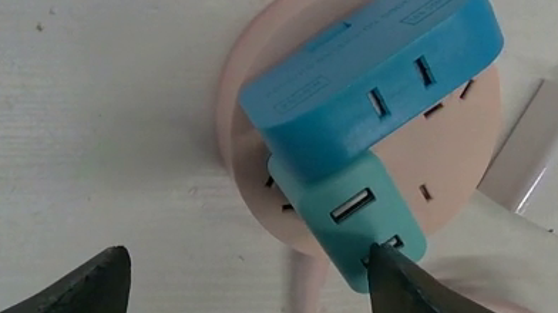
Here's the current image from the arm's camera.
If you cut the picture in two and binned the half without the round pink socket, which half, left or right, did you bin?
A) left
B) right

A) left

For someone standing opposite the camera and facing it, is the teal plug to their left or right of the round pink socket?
A) right
B) left

A) right

If the screen darkens row by row starting at the top, which of the teal plug or the round pink socket goes dark first?
A) the round pink socket
B) the teal plug

A) the round pink socket

